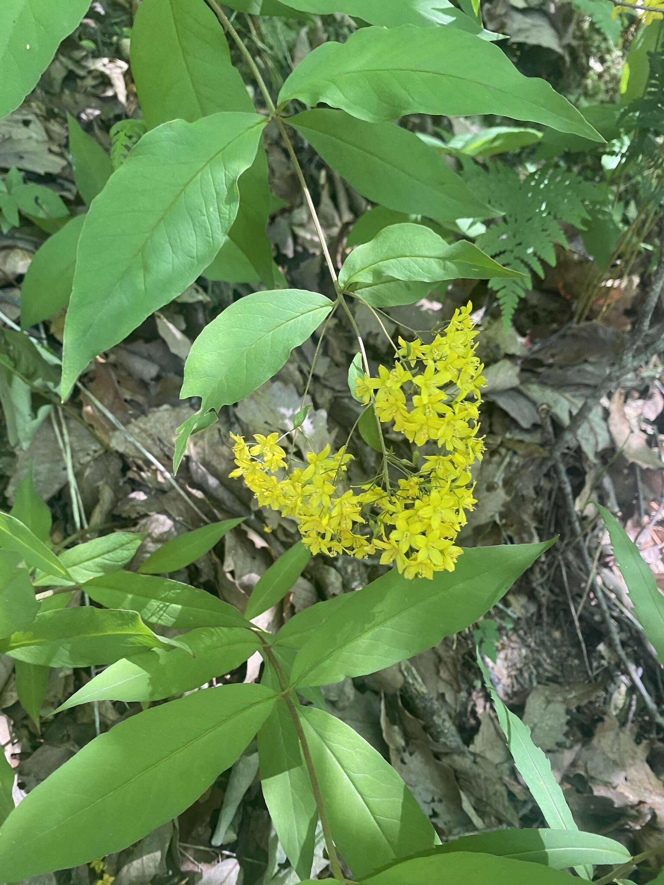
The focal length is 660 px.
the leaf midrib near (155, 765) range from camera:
0.21 meters
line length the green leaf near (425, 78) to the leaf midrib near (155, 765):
0.24 meters
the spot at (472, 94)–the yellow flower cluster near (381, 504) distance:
0.14 meters
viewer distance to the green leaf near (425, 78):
0.22 meters
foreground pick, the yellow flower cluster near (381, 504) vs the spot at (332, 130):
the yellow flower cluster near (381, 504)
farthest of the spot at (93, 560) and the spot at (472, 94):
the spot at (93, 560)
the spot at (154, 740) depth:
0.21 meters
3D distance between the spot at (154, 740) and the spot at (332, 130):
0.24 meters
